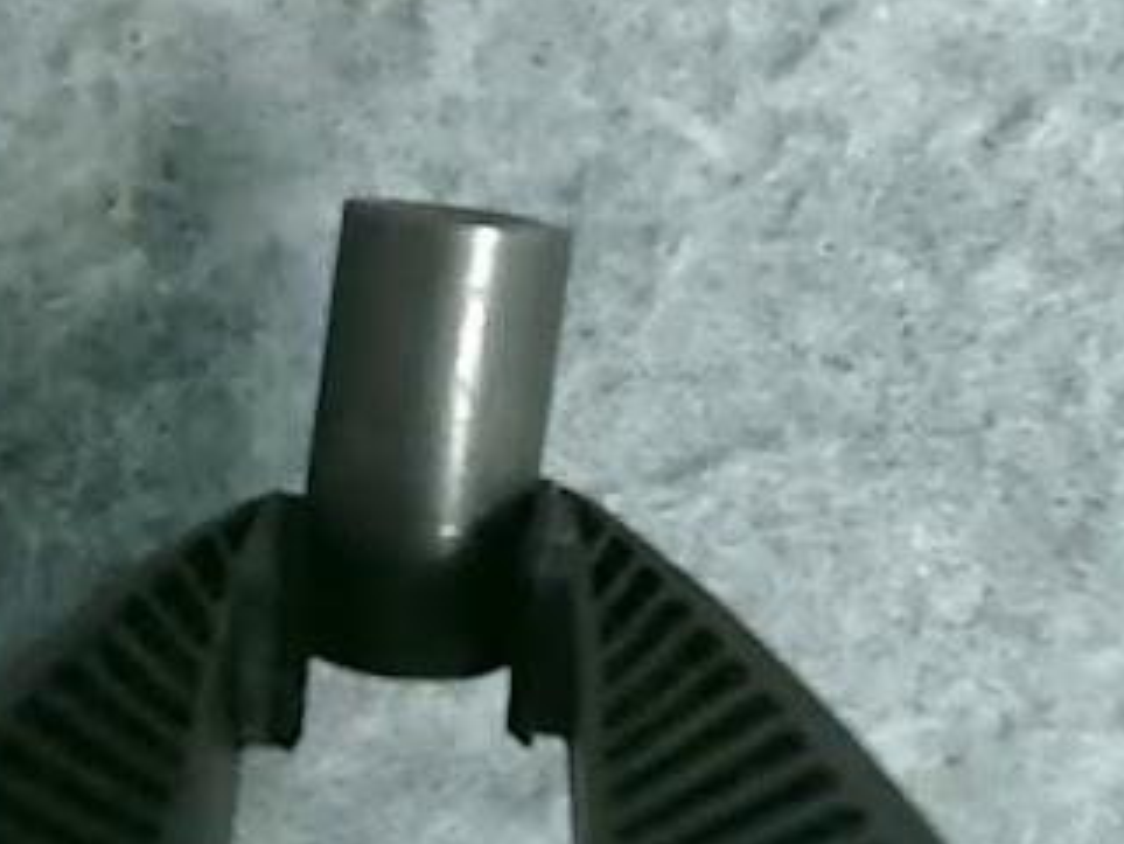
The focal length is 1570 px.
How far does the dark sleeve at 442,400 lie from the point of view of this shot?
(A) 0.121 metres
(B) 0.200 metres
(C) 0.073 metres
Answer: A
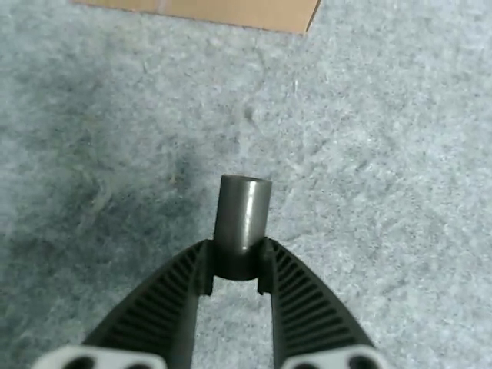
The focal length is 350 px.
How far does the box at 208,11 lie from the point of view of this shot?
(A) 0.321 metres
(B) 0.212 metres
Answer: B
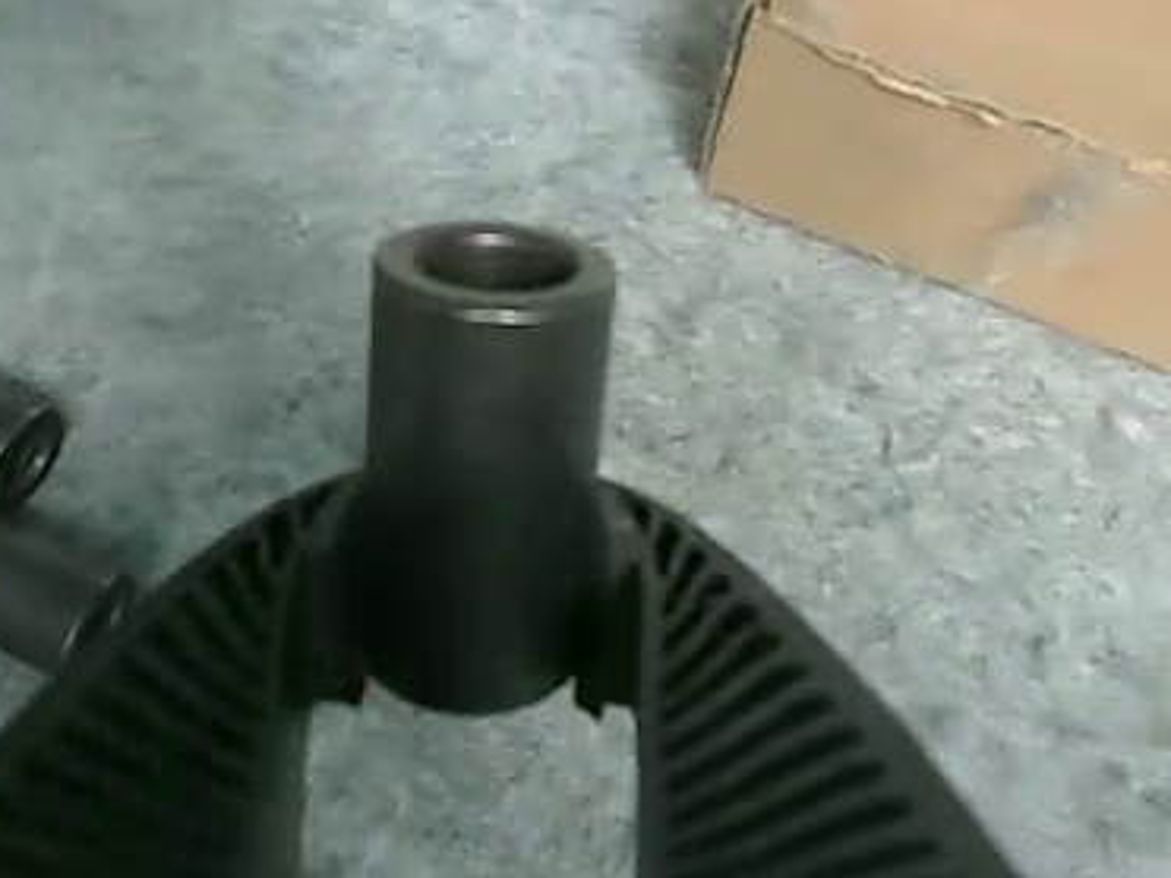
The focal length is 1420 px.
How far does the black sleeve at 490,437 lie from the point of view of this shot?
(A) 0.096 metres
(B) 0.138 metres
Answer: A
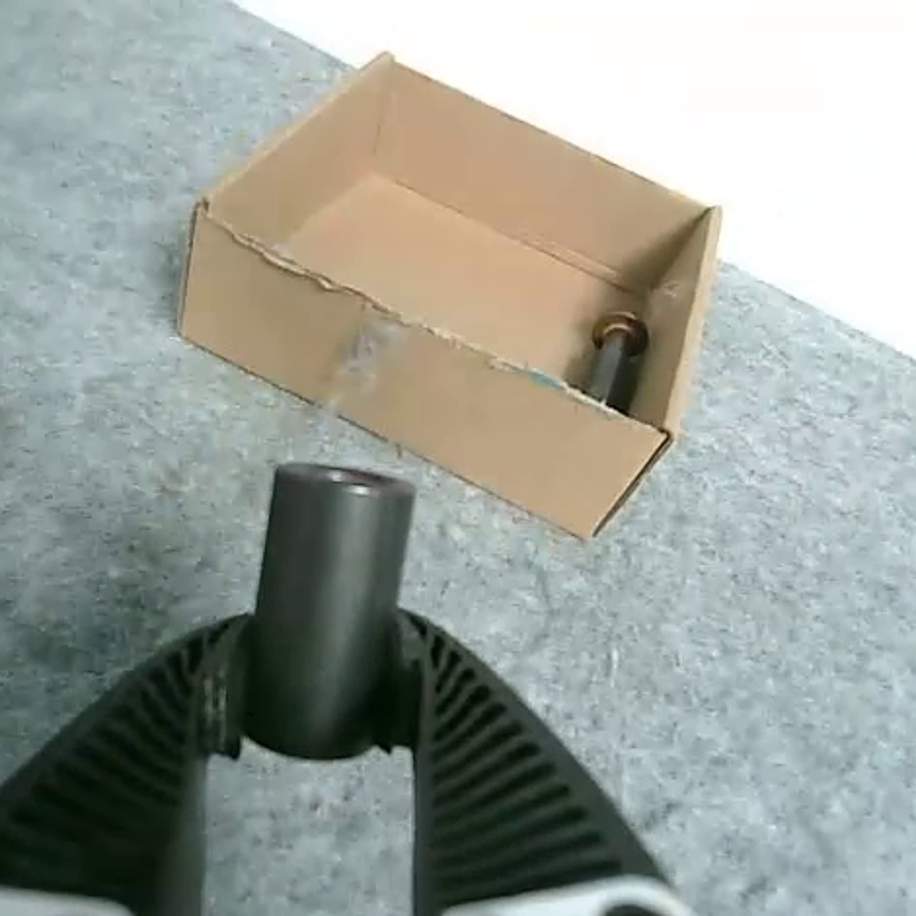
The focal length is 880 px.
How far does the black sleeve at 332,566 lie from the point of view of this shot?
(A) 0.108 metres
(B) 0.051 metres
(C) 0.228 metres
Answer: A
